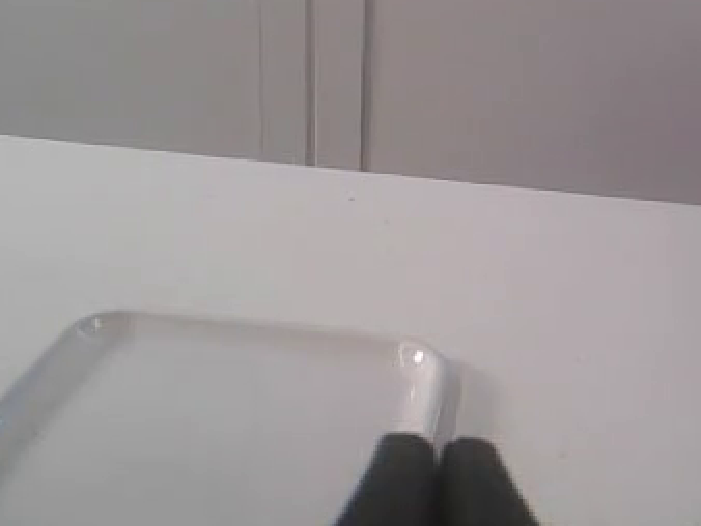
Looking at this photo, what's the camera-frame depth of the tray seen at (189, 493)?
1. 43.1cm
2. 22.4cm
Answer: 1
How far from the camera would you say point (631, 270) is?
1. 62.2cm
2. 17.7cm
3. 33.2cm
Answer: 1
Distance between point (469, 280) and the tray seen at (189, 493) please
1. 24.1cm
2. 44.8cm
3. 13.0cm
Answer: 1
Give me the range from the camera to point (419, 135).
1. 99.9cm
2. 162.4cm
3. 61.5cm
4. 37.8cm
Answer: 1
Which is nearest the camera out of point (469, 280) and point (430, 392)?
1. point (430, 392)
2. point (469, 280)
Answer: 1
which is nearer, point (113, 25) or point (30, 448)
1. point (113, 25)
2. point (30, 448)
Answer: 2
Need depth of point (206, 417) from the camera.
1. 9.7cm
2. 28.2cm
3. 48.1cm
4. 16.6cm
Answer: 3
